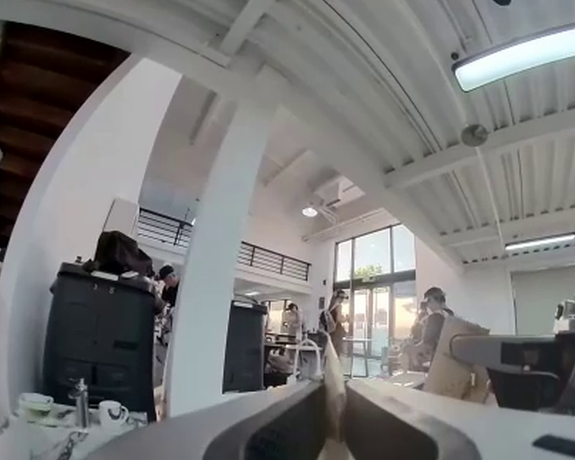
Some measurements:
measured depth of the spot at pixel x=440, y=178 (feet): 6.6
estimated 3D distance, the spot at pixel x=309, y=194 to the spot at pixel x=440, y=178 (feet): 17.6
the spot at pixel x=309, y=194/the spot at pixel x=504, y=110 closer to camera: spot at pixel x=504, y=110
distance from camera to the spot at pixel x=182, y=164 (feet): 20.3
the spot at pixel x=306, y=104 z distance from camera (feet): 5.4
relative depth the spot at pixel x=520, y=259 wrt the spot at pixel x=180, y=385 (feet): 6.9
